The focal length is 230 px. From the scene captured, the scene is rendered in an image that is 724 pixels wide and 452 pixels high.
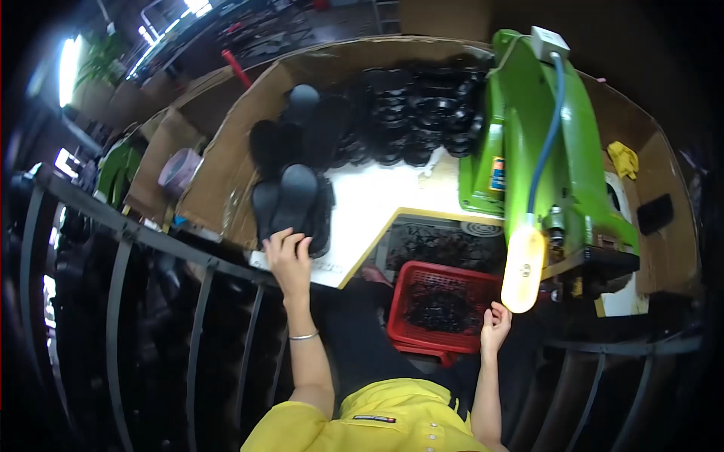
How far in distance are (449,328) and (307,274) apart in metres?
0.94

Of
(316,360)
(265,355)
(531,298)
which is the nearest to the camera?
(531,298)

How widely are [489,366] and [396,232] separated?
1001 mm

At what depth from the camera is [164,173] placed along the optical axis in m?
0.71

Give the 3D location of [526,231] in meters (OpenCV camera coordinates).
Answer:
(0.145, -0.001, 0.169)

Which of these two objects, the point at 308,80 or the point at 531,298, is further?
the point at 308,80

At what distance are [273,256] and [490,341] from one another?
0.47m

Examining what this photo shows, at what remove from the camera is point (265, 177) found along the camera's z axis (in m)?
0.54

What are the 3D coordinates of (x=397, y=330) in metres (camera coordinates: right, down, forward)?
(0.164, 0.471, 1.027)

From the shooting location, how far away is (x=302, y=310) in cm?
38.7

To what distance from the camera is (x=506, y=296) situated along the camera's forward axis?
0.18m

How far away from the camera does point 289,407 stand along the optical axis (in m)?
0.24

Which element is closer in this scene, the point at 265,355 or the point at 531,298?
the point at 531,298

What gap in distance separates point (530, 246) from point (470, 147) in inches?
15.49

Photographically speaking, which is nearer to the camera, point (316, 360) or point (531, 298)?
point (531, 298)

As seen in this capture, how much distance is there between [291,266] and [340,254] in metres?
0.16

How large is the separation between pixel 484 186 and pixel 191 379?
2.868ft

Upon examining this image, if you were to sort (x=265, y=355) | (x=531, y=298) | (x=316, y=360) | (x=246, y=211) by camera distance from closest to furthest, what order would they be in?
(x=531, y=298) → (x=316, y=360) → (x=246, y=211) → (x=265, y=355)

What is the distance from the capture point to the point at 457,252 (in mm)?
1233

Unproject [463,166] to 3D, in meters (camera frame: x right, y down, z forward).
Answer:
(0.243, -0.158, 0.507)

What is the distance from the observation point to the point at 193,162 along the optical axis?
673mm

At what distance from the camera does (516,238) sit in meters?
0.18

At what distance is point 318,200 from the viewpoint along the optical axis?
50.5 centimetres
